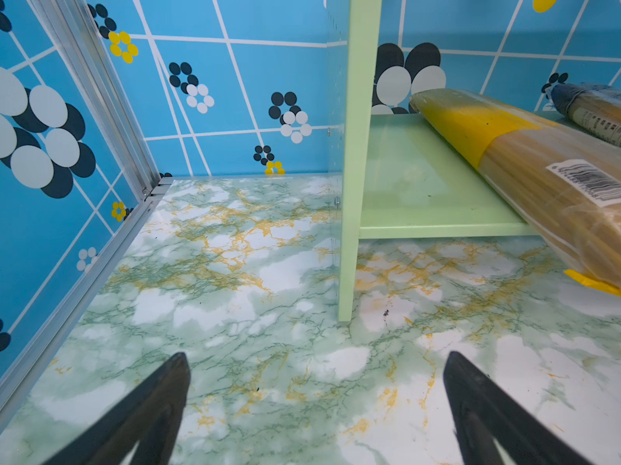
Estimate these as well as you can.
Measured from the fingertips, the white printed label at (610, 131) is 14 in away.
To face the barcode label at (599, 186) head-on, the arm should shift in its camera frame up.
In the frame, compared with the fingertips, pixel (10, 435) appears lower.
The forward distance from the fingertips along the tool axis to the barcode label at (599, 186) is 3 in.
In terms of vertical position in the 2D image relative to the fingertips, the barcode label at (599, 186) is further up.
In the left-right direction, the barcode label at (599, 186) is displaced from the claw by 6 in to the right.
